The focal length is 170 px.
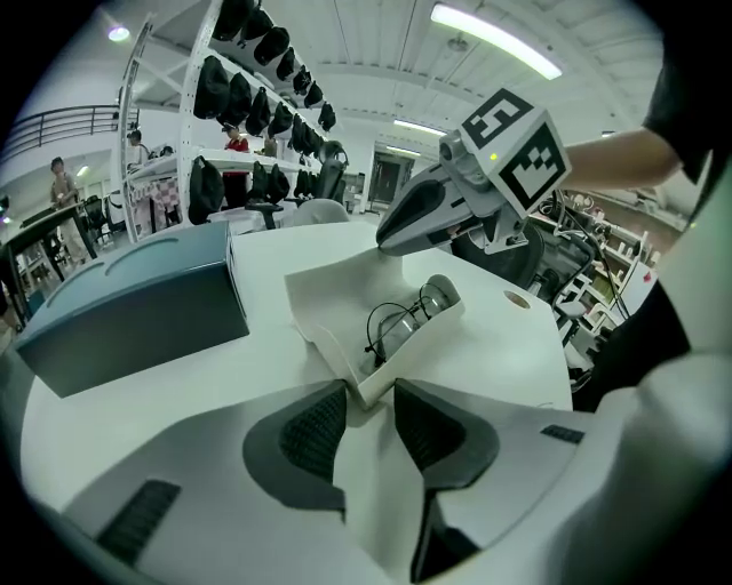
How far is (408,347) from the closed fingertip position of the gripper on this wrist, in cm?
3.2

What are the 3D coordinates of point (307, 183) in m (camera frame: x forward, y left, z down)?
(1.347, 0.563, -1.019)

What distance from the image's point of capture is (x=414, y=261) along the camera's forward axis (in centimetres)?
34.4

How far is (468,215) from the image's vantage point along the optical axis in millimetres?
120

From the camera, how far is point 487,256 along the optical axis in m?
0.551

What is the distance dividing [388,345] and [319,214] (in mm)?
996

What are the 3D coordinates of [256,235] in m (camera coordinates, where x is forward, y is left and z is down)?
(0.333, 0.251, -0.134)

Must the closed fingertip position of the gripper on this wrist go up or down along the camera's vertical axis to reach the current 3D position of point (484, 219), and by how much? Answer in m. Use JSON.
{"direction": "up", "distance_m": 0.117}

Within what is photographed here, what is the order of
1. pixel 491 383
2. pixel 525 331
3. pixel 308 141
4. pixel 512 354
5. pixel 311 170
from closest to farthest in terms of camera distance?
pixel 491 383 < pixel 512 354 < pixel 525 331 < pixel 308 141 < pixel 311 170

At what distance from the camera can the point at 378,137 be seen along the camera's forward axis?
11.604 feet

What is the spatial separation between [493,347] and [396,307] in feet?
0.396

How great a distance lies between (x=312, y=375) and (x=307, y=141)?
5.763 ft

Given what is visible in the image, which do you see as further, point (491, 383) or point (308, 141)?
point (308, 141)

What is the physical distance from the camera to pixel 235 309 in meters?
0.115

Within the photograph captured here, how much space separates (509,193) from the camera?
0.087 metres

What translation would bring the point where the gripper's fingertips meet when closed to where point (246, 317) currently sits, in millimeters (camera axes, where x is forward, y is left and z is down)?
(33, 125, -34)

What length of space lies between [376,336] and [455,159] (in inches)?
7.11

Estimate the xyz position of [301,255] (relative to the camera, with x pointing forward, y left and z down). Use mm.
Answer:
(282, 117, -70)

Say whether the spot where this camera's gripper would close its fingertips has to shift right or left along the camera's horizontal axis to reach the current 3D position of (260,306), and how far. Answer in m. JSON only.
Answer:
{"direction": "left", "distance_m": 0.124}

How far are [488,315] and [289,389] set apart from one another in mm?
254

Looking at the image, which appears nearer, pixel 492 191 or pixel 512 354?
pixel 492 191

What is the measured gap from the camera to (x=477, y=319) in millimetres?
208

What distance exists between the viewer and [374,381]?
4.44 inches

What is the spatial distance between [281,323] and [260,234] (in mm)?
299

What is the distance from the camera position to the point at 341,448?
8.0 centimetres

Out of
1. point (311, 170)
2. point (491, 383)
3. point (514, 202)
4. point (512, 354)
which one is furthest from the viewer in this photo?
point (311, 170)

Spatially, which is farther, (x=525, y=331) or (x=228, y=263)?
(x=525, y=331)
